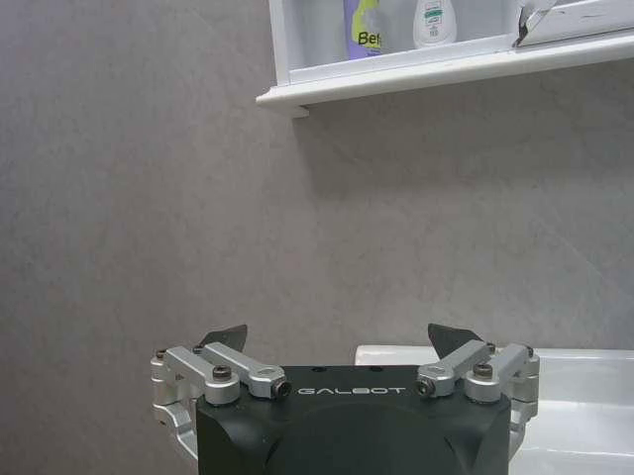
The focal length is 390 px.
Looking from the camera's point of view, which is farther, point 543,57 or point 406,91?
point 406,91

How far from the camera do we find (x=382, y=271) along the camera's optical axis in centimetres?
59.6

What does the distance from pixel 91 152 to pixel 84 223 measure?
13.5 cm

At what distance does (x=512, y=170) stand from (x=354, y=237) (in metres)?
0.240

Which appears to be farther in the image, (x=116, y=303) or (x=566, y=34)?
(x=116, y=303)

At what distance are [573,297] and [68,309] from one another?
89.9cm

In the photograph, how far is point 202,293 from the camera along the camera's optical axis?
0.689m

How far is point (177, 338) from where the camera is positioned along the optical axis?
2.366 ft

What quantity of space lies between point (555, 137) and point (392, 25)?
265 mm

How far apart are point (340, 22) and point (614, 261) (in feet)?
1.638

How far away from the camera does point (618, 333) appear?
0.526 metres

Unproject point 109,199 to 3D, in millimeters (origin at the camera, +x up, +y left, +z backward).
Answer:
(78, 386, -706)

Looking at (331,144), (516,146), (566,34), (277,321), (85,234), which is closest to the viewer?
(566,34)

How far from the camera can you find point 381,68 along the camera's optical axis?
44.9 cm

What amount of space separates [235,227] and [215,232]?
0.039 meters

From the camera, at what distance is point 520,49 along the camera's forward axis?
1.322 feet

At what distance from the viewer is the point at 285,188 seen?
2.014 ft

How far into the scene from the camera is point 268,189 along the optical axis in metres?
0.622

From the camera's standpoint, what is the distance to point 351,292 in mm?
616

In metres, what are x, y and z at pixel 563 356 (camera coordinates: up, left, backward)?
(-0.159, -0.336, -0.529)

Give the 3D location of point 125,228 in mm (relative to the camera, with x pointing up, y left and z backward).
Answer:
(25, 357, -709)

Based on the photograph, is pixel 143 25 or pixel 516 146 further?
pixel 143 25

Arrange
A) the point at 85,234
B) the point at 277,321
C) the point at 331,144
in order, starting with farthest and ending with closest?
the point at 85,234 → the point at 277,321 → the point at 331,144
